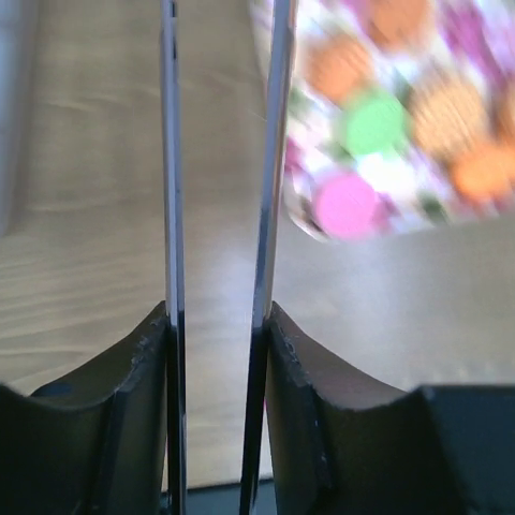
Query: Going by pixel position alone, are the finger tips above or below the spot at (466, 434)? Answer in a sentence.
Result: In the 2D image, the finger tips are above the spot at (466, 434).
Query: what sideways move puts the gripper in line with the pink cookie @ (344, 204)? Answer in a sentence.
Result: It comes to 8.2 centimeters right.
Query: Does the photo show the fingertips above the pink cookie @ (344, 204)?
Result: No.
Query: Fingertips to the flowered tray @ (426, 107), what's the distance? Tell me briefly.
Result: Close to 20.7 centimeters.
